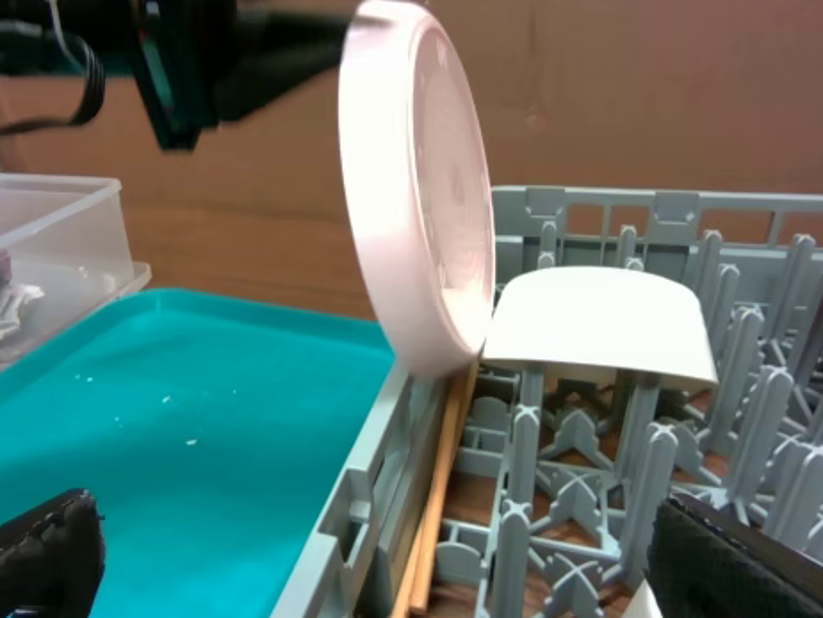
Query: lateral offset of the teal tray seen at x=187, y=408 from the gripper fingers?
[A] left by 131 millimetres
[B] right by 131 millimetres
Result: [A] left by 131 millimetres
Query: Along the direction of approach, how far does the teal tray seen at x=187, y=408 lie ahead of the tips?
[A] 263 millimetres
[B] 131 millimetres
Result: [A] 263 millimetres
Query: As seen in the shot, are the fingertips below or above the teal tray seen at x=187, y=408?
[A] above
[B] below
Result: [B] below
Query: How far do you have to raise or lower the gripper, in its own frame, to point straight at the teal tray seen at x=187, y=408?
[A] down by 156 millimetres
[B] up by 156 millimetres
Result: [A] down by 156 millimetres
